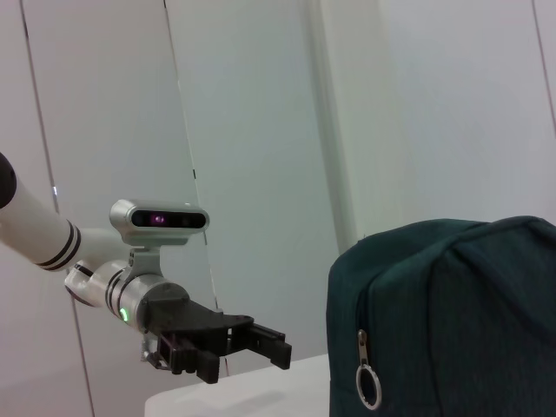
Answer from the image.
point (9,114)/the bag at (452,322) closer to camera	bag at (452,322)
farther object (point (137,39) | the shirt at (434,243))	not found
